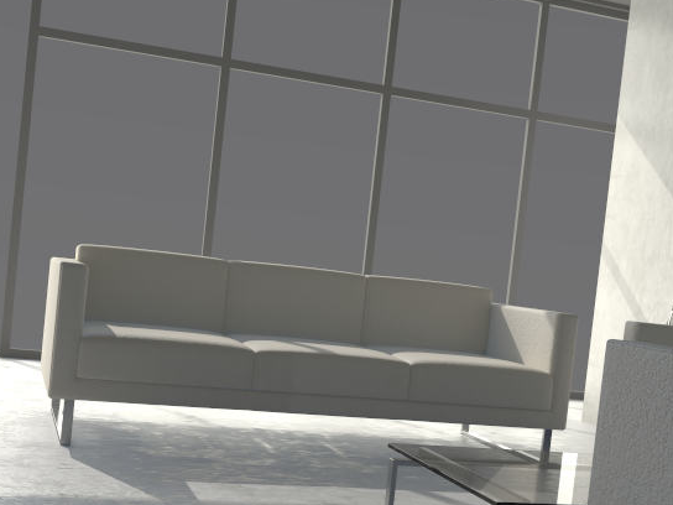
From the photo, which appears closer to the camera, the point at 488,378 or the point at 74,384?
the point at 74,384

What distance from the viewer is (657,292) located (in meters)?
5.25

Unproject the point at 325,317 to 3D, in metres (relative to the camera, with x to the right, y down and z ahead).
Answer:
(-0.04, 0.26, 4.41)

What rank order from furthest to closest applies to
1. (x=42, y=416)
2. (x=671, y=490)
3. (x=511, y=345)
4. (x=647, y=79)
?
1. (x=647, y=79)
2. (x=511, y=345)
3. (x=42, y=416)
4. (x=671, y=490)

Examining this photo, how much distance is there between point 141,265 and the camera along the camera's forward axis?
165 inches

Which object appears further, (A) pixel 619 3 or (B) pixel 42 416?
(A) pixel 619 3

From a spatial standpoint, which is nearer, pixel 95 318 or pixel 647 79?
pixel 95 318

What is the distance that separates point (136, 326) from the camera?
13.0ft

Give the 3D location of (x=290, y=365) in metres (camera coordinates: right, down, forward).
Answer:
(-0.16, 0.39, 3.75)

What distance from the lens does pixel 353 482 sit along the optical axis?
343 centimetres

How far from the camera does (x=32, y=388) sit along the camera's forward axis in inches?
192

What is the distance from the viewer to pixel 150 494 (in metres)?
2.97

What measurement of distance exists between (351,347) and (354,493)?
918 millimetres

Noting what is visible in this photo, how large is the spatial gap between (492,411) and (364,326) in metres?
0.73

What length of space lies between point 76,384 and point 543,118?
4090 mm

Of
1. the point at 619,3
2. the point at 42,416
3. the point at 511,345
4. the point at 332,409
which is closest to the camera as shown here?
the point at 332,409

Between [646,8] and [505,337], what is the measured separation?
220cm

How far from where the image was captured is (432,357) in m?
4.03

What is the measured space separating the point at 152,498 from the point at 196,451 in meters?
0.78

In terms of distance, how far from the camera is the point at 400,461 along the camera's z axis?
302 centimetres

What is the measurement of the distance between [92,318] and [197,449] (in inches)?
29.4

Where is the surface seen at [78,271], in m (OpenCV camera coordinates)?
(-0.82, 0.06, 3.56)

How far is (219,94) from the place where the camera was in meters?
6.25
